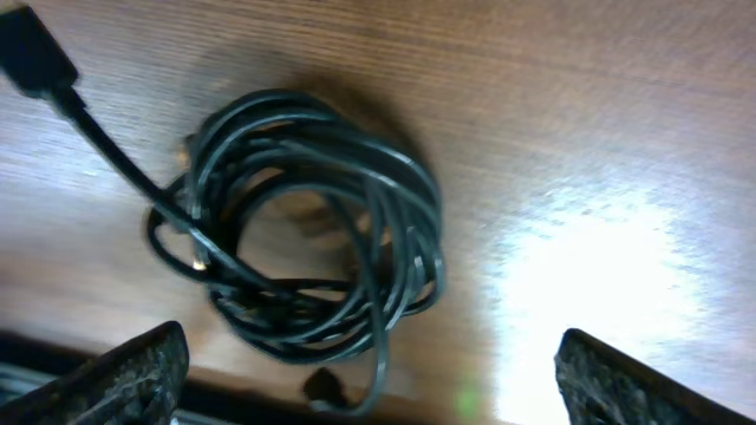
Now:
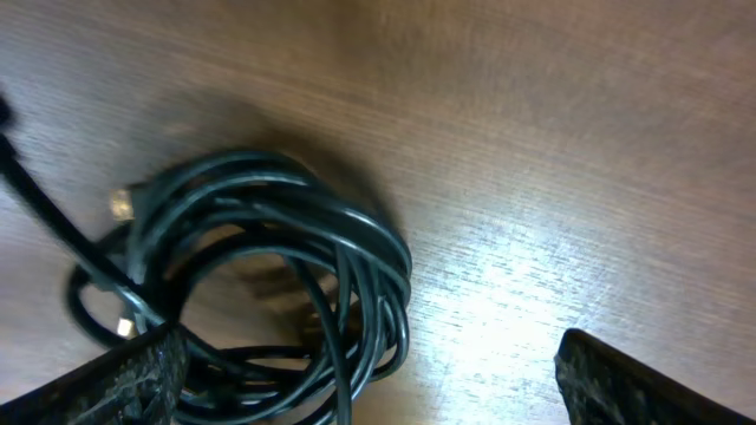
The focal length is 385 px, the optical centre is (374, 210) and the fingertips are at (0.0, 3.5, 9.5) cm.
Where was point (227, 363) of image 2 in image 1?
[279, 290]
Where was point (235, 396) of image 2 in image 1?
[286, 319]
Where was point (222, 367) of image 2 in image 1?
[274, 294]
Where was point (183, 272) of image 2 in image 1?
[235, 212]
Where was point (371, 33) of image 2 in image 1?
out of view
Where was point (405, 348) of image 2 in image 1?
[442, 281]
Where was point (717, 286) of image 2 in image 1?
out of view
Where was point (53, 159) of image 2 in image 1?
[129, 123]
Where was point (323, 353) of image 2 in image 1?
[358, 282]
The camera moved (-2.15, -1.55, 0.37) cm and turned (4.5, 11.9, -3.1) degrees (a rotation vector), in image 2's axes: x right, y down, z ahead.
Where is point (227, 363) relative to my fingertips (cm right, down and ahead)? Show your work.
In image 1: (279, 290)
Lens distortion: small
Without the rotation = (279, 290) rotated by (-4.5, -11.9, 3.1) degrees = (180, 322)
Shift in x = 180 - 227 = -47 px
Pixels from centre = 180 - 374 = -194 px
Depth = (focal length · move right - pixels from centre · move ahead) / shift = (385 · (-2.15) - (-194) · 0.37) / (-47) = (-827.75 - (-71.78)) / (-47) = -755.97 / (-47) = 16.1 cm
Right of the camera = (x - centre x) · depth / focal length = (227 - 374) · 16.1 / 385 = -6.1 cm
Down from the camera = (y - centre y) · depth / focal length = (363 - 210) · 16.1 / 385 = 6.4 cm
Offset = (right, down, depth) - fingertips = (-6.1, 6.4, 16.1) - (0.0, 3.5, 9.5) = (-6.1, 2.9, 6.6) cm
Between the fingers? no
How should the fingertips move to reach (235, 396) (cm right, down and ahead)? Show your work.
In image 1: (286, 319)
Lens distortion: small
Without the rotation = (286, 319) rotated by (-4.5, -11.9, 3.1) degrees = (185, 355)
Shift in x = 185 - 235 = -50 px
Pixels from centre = 185 - 374 = -189 px
Depth = (focal length · move right - pixels from centre · move ahead) / shift = (385 · (-2.15) - (-189) · 0.37) / (-50) = (-827.75 - (-69.93)) / (-50) = -757.82 / (-50) = 15.2 cm
Right of the camera = (x - centre x) · depth / focal length = (235 - 374) · 15.2 / 385 = -5.5 cm
Down from the camera = (y - centre y) · depth / focal length = (396 - 210) · 15.2 / 385 = 7.3 cm
Offset = (right, down, depth) - fingertips = (-5.5, 7.3, 15.2) - (0.0, 3.5, 9.5) = (-5.5, 3.8, 5.7) cm
Between the fingers? no
